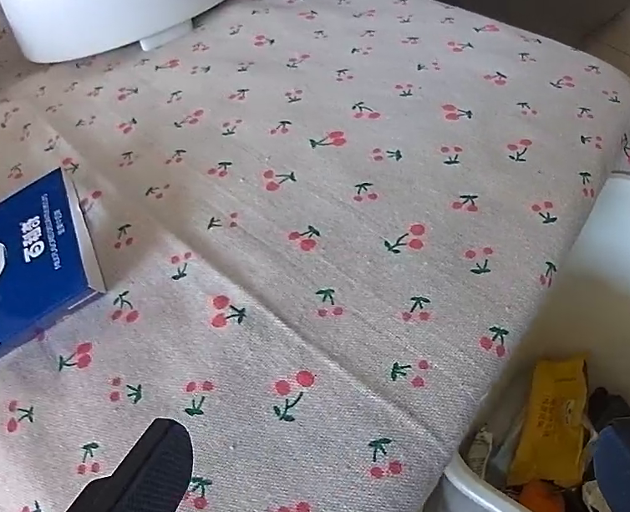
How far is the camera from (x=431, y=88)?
0.267 m

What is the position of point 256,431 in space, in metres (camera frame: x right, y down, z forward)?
(-0.020, 0.056, 0.159)

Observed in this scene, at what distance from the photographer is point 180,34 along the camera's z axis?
355mm

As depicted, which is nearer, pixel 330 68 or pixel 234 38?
pixel 330 68

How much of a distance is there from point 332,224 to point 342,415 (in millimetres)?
82

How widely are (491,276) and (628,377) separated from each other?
0.298 m

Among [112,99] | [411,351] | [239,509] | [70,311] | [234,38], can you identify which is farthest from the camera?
[234,38]

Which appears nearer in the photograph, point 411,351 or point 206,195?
point 411,351

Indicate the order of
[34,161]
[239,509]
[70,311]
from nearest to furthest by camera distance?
[239,509] → [70,311] → [34,161]

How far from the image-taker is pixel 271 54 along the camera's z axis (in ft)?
1.030

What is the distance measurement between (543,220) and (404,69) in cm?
13.4

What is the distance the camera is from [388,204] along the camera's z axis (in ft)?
0.703

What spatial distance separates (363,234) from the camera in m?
0.206

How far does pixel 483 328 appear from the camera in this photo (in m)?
0.171

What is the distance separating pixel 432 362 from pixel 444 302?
0.024m

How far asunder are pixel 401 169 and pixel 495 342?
0.095m

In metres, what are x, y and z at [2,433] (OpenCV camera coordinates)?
(-0.129, 0.068, 0.170)

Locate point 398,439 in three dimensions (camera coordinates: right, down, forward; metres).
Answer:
(0.025, 0.057, 0.150)

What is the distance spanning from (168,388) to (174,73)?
8.73 inches

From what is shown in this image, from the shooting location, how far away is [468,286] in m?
0.183

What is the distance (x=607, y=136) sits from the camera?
0.745 ft

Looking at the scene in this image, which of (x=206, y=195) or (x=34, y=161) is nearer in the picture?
(x=206, y=195)

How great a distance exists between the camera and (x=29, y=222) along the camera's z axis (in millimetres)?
208
